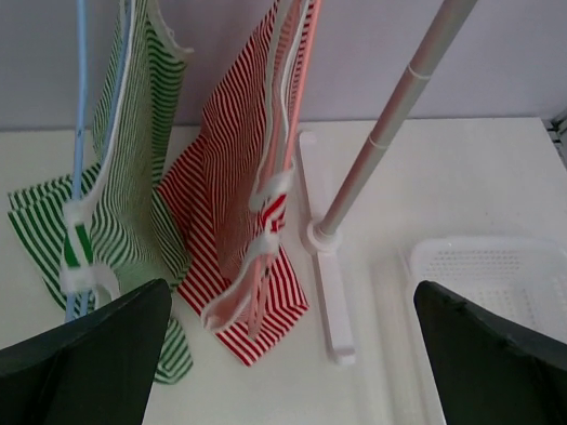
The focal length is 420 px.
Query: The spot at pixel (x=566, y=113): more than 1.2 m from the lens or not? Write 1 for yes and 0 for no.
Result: 0
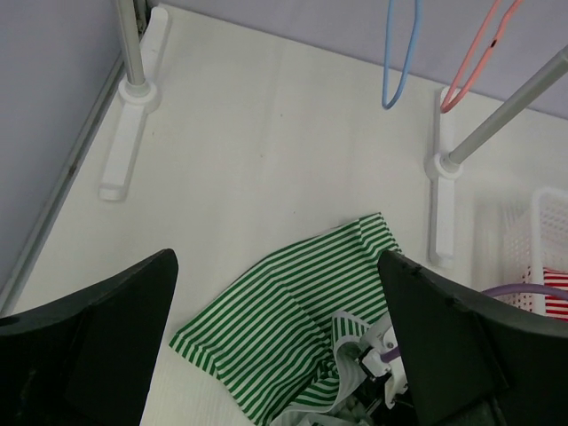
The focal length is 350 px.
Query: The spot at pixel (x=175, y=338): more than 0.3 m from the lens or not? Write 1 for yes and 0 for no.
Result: 1
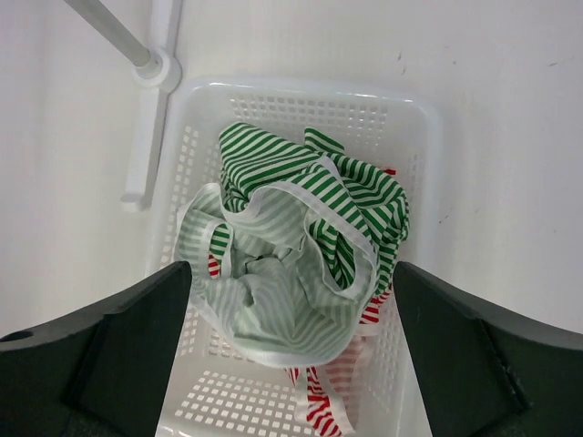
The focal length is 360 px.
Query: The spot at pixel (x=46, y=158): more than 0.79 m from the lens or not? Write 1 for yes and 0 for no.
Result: 0
